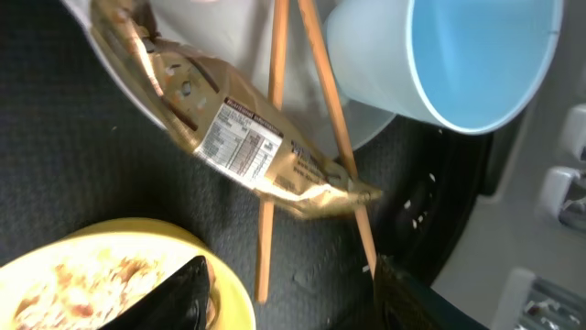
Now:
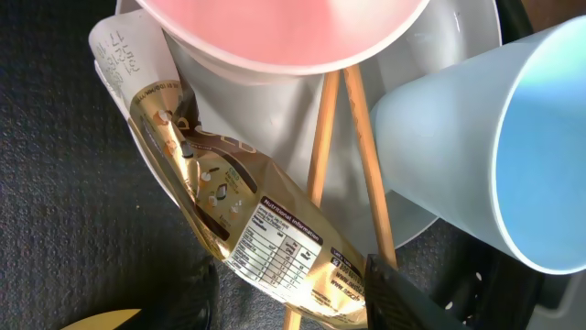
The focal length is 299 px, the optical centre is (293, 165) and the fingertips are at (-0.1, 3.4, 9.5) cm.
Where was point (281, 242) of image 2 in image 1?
[246, 135]
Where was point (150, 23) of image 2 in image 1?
out of view
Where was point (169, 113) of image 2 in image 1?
[127, 11]
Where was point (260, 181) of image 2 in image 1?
[221, 84]
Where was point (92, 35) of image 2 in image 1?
out of view
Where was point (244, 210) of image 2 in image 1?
[210, 107]
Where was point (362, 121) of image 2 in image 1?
[313, 29]
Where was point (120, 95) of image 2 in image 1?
[78, 4]
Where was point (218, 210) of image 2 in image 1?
[185, 103]
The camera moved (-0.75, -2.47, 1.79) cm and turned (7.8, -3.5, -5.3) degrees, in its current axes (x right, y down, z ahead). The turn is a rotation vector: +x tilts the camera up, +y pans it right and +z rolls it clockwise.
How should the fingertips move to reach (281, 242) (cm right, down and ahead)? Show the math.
In image 1: (246, 135)
Lens distortion: small
With the camera's turn undone = (246, 135) rotated by (-7.8, 3.5, 5.3) degrees = (266, 173)
Shift in y = 173 − 242 = -69 px
Pixels from centre = 173 − 165 = 8 px
Depth = (focal length × move down − pixels from centre × move ahead) ÷ shift = (299 × (-2.47) − 8 × 1.79) ÷ (-69) = (-738.53 − 14.32) ÷ (-69) = -752.85 ÷ (-69) = 10.9 cm
Right of the camera = (x − centre x) × depth ÷ focal length = (281 − 293) × 10.9 ÷ 299 = -0.4 cm
Down from the camera = (y − centre y) × depth ÷ focal length = (242 − 165) × 10.9 ÷ 299 = 2.8 cm
From the fingertips = (right, down, depth) − fingertips = (-0.4, 2.8, 10.9) − (-0.1, 3.4, 9.5) = (-0.3, -0.6, 1.4) cm
Would closing now pinch that exact spot? maybe
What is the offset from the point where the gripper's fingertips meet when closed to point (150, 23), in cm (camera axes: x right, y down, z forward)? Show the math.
In image 1: out of view, so can't triangulate
Estimated depth ≈ 8.7 cm
Right of the camera = (x − centre x) × depth ÷ focal length = (150 − 293) × 8.7 ÷ 299 = -4.2 cm
Down from the camera = (y − centre y) × depth ÷ focal length = (23 − 165) × 8.7 ÷ 299 = -4.1 cm
From the fingertips = (right, down, depth) − fingertips = (-4.2, -4.1, 8.7) − (-0.1, 3.4, 9.5) = (-4.1, -7.5, -0.8) cm
Would closing now pinch that exact spot? no
